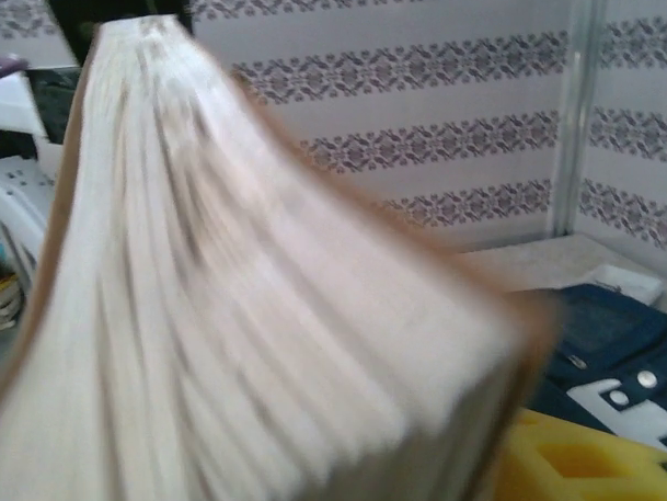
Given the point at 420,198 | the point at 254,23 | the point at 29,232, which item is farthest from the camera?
the point at 420,198

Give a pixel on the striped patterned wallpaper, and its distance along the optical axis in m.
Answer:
[423,67], 0.743 m

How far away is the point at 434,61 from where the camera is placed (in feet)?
2.437

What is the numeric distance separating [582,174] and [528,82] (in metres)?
0.212

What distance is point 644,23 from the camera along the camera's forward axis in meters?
0.662

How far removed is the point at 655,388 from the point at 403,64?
59.2cm

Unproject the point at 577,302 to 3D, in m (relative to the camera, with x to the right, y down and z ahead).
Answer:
(0.310, 0.065, 0.540)

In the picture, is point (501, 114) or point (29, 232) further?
point (501, 114)

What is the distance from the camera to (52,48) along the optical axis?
2.099 ft

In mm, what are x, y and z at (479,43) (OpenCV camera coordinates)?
(251, -357, 742)

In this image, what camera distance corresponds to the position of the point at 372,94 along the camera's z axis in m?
0.749

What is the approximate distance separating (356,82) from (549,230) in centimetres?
50.6

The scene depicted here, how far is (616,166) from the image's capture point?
0.750 meters

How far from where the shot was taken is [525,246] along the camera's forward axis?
827mm

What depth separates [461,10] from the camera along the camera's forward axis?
2.350 feet

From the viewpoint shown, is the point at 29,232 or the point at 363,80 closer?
the point at 29,232

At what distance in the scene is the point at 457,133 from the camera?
800 mm
